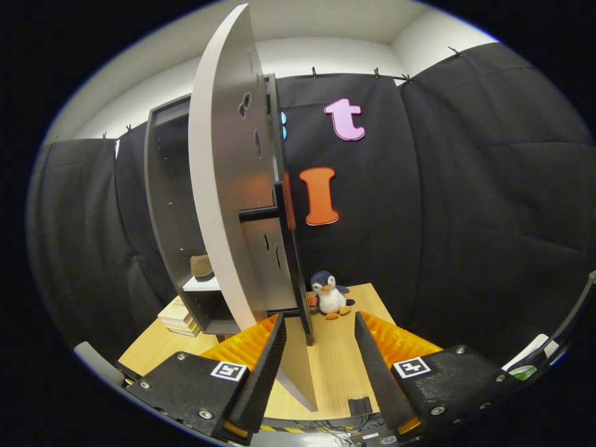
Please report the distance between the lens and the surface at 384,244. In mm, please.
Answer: 955
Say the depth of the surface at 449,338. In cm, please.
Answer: 69.9
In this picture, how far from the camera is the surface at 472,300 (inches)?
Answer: 23.6
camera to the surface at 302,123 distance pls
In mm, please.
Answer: 828
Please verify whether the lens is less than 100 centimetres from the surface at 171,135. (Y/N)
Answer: Y.
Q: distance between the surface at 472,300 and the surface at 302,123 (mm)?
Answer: 1230
